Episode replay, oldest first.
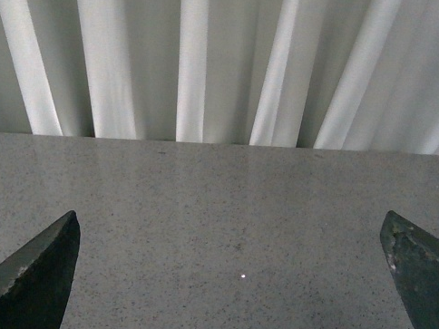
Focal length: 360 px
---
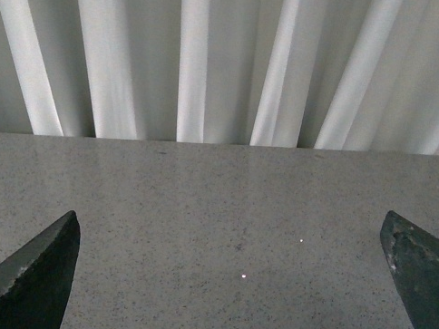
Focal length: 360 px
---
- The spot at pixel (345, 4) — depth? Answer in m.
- Approximately 0.554 meters.
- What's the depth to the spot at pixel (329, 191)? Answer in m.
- The depth is 0.576 meters.
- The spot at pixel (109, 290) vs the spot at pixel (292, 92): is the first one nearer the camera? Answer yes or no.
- Yes
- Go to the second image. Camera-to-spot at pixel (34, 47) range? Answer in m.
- Maybe 0.542 meters.
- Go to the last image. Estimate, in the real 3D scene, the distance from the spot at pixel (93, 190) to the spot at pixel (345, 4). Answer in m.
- 0.479 meters
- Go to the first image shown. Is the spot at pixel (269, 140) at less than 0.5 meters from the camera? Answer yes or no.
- No
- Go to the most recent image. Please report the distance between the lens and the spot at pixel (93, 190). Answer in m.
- Approximately 0.542 meters.
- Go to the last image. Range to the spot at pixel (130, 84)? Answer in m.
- 0.597 meters from the camera.
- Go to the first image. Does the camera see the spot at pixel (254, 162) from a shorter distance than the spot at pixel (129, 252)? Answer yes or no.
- No
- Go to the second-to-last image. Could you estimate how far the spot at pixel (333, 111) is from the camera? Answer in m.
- It's about 0.641 meters away.
